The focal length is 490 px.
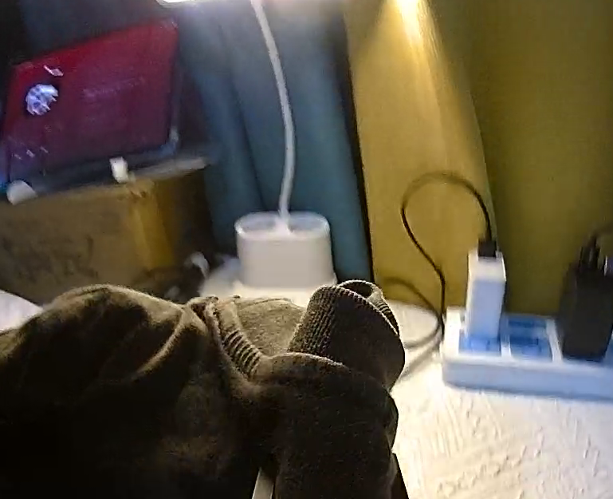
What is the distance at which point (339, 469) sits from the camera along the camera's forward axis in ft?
0.250

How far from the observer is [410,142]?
0.377m

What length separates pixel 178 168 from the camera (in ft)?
1.455

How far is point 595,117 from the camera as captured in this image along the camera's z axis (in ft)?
0.994

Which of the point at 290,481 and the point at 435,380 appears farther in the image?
the point at 435,380

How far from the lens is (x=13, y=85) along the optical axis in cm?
50.2

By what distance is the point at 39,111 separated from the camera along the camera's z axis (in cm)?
48.5

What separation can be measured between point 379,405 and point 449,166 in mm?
303

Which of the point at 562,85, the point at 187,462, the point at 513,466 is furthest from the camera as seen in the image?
the point at 562,85

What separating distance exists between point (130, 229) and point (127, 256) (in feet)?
0.097

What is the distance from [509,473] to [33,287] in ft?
1.687

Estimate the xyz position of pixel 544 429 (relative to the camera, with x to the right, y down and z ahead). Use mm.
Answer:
(167, 119, 297)

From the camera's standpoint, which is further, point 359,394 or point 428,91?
point 428,91

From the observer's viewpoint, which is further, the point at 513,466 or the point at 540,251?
the point at 540,251

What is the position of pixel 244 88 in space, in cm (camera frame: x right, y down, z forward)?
(-5.8, -15.3, 44.5)

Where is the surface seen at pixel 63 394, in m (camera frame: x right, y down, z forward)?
(-0.070, 0.038, 0.123)

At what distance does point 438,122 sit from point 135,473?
0.310 meters

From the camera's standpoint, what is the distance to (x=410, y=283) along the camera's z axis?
0.460 metres

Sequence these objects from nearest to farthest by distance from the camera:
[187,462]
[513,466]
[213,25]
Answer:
[187,462] < [513,466] < [213,25]

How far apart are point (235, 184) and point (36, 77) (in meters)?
0.287

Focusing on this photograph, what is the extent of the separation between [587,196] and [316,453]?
33.7cm

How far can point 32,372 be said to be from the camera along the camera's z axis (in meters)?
0.124

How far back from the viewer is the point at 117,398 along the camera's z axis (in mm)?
121
